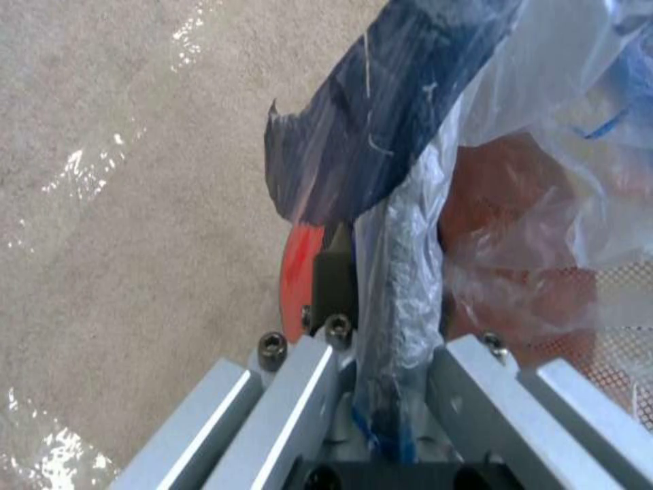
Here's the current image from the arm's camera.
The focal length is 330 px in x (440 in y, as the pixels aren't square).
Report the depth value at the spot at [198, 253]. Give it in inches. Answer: Maybe 15.0 inches.
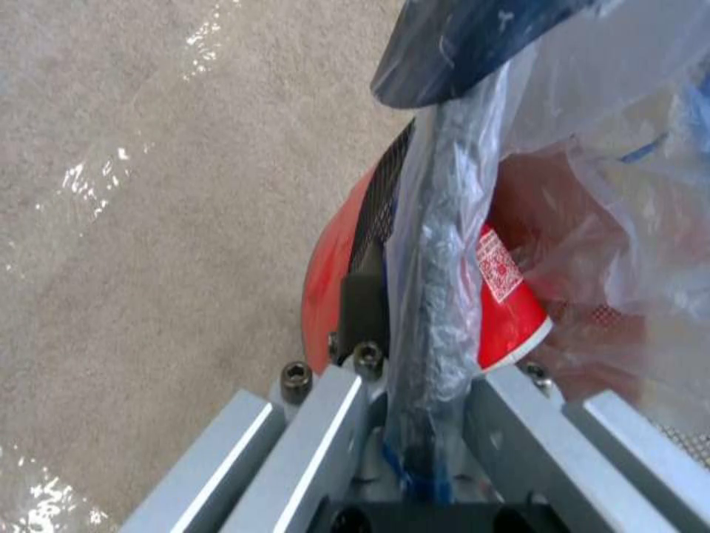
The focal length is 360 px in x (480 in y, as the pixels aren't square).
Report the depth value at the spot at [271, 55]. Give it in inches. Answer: Maybe 17.6 inches.
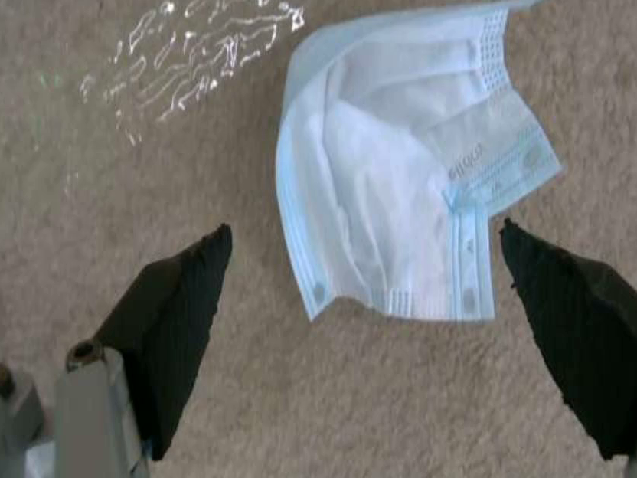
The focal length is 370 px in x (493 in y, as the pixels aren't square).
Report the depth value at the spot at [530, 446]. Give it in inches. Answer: Maybe 7.3 inches.
